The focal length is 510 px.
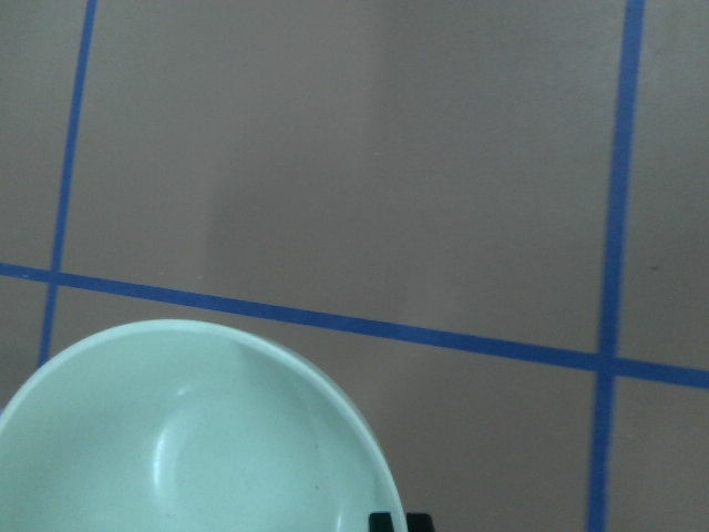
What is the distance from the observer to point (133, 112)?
15.04 inches

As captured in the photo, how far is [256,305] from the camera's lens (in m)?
0.34

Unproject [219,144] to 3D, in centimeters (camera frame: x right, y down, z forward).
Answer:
(-9.5, -8.4, 35.9)

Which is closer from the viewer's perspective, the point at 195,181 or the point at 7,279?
the point at 195,181

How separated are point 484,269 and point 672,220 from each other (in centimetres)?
10.2

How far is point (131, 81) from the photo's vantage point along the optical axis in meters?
0.39

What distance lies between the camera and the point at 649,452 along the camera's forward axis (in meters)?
0.27

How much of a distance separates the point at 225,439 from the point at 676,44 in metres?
0.31

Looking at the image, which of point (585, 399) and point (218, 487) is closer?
point (218, 487)

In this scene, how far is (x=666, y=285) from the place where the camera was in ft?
0.90

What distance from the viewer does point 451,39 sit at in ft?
1.04

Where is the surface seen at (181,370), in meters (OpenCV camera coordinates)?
(-0.063, 0.039, 0.187)

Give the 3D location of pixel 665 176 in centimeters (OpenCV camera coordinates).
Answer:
(16.9, -4.8, 27.8)

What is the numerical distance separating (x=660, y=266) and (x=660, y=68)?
11.0cm

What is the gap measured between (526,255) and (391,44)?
15.9cm

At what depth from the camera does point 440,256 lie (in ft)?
1.02

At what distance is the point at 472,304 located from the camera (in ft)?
0.99

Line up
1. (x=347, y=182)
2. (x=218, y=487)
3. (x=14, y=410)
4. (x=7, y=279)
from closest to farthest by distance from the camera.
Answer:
(x=14, y=410), (x=218, y=487), (x=347, y=182), (x=7, y=279)

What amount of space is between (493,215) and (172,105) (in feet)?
0.80

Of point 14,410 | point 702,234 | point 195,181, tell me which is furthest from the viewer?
point 195,181

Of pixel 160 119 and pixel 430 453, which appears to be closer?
pixel 430 453

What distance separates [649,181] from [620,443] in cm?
14.3

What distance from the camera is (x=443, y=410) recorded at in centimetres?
30.2
